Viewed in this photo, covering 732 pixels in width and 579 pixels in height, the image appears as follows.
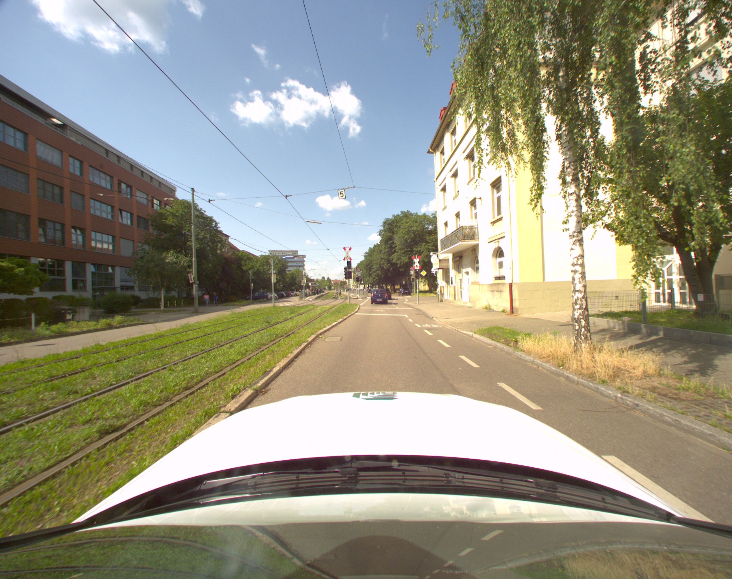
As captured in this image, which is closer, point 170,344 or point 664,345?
point 664,345

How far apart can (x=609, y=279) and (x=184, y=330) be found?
64.5 ft

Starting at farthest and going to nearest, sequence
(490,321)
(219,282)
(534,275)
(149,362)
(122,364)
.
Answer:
(219,282), (534,275), (490,321), (149,362), (122,364)

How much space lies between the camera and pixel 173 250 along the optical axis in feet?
103

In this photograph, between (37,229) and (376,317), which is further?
(37,229)

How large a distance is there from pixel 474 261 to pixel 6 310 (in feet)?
85.9

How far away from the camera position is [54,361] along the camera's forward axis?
6.26m

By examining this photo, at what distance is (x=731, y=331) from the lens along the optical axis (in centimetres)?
582

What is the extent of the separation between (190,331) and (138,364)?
215 inches

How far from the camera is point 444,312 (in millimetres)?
16287

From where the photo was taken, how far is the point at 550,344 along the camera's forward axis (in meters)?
5.62

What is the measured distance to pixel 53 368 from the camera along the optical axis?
5.82m

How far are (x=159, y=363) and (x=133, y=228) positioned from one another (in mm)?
50680

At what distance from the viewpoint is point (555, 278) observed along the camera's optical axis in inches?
526

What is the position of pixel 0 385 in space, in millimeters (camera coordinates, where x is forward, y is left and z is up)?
(4686, 6335, -1648)

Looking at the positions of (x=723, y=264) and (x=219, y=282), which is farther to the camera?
(x=219, y=282)

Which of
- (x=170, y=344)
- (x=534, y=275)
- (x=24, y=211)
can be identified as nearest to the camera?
(x=170, y=344)

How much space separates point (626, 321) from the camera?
7.91 metres

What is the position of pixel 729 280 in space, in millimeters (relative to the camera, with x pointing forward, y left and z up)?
(10096, -13194, 288)

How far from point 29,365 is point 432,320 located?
12763 millimetres

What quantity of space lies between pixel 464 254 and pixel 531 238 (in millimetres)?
7314

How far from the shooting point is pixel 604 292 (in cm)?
1336

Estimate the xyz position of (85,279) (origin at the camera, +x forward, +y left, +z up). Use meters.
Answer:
(34.62, 36.07, 1.02)
